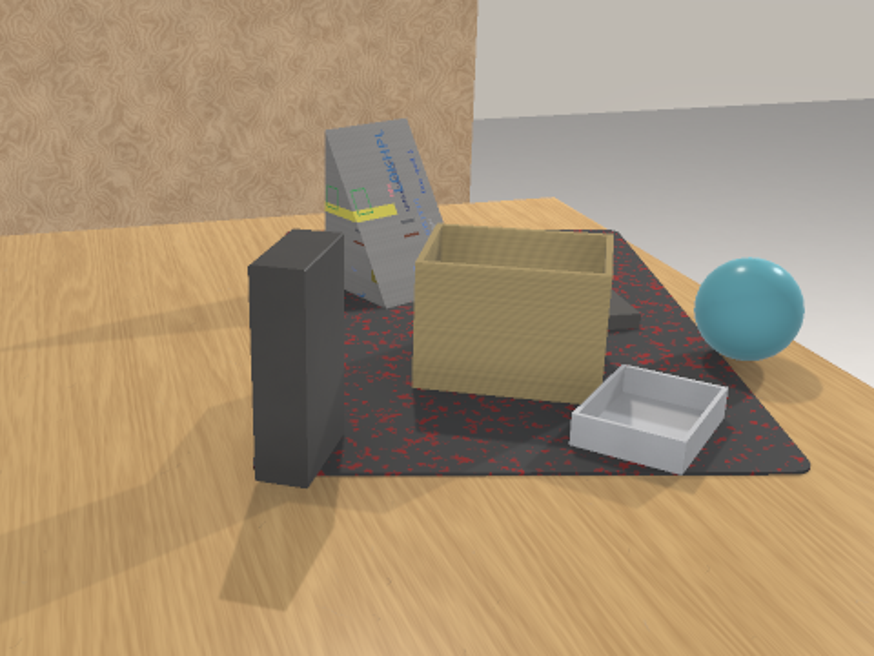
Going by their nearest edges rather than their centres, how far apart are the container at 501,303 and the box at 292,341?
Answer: Around 0.079 meters
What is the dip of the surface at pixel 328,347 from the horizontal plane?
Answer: Around 90°
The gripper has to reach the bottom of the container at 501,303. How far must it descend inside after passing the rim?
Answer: Around 0.082 meters
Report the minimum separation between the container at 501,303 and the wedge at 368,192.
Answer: Around 0.068 meters
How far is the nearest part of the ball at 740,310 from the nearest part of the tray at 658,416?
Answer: Around 0.069 meters
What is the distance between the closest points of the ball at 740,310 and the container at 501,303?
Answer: Around 0.060 meters
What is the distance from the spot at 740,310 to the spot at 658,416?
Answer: Around 0.106 meters
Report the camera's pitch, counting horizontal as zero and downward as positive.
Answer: Around 22°
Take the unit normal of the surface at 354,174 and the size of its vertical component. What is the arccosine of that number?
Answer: Around 57°
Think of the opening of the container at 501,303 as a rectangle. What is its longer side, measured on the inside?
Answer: Around 0.111 meters
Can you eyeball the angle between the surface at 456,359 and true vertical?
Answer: Around 0°
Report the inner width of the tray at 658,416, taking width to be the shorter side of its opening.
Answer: Around 0.061 meters
